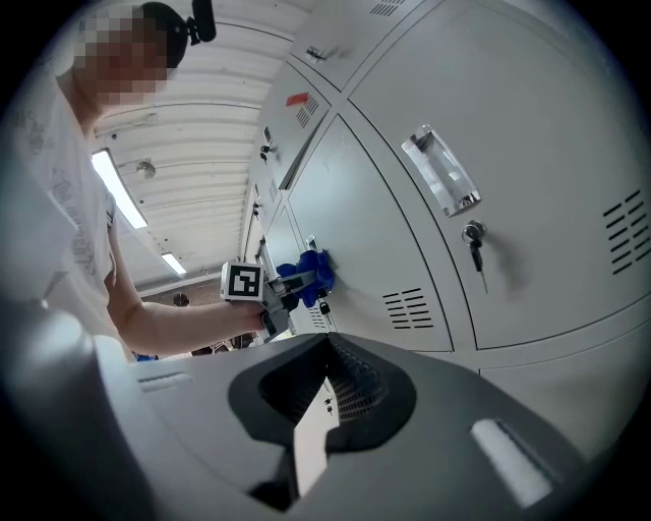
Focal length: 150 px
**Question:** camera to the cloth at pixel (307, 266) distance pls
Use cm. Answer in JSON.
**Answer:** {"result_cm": 33.4}

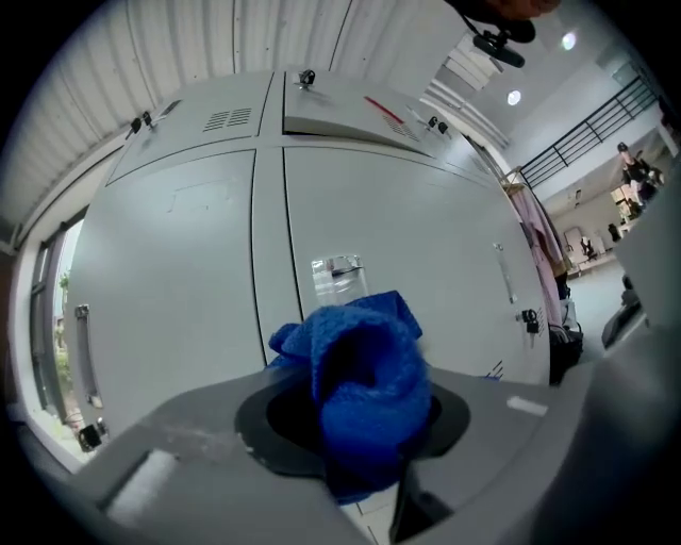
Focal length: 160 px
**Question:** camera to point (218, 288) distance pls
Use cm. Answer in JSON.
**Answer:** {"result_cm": 9.9}

